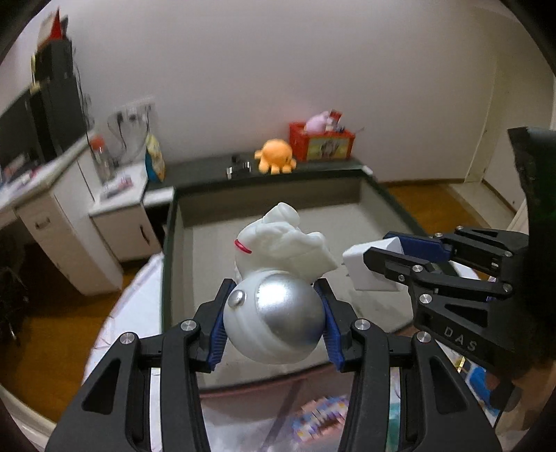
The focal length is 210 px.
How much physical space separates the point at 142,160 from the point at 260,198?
41.30 inches

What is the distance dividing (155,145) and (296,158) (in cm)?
74.9

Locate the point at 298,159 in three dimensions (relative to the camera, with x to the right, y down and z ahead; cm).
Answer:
(13.8, -37.2, 110.3)

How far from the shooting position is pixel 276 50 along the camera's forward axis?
0.81 metres

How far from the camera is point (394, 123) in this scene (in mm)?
1281

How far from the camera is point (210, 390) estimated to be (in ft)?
0.32

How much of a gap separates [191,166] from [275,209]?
3.551ft

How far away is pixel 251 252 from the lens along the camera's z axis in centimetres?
9.0

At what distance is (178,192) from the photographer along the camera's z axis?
24.6 centimetres

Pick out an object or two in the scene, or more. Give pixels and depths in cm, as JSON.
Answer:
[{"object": "charger", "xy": [360, 267], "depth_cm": 15.8}, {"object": "silver helmet", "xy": [278, 278], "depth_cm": 7.6}, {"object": "open box", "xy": [208, 222], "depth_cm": 27.5}]

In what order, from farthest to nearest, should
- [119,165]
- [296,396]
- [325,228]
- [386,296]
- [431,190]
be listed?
1. [431,190]
2. [119,165]
3. [325,228]
4. [386,296]
5. [296,396]

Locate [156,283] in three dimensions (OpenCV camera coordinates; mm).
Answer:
(-130, 60, 207)

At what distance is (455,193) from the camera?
1826 mm

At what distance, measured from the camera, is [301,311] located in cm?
7.2

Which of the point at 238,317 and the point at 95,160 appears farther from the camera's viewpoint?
the point at 95,160

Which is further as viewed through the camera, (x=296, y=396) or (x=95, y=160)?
(x=95, y=160)

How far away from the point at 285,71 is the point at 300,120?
12.36 inches

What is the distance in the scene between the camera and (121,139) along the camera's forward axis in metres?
0.86
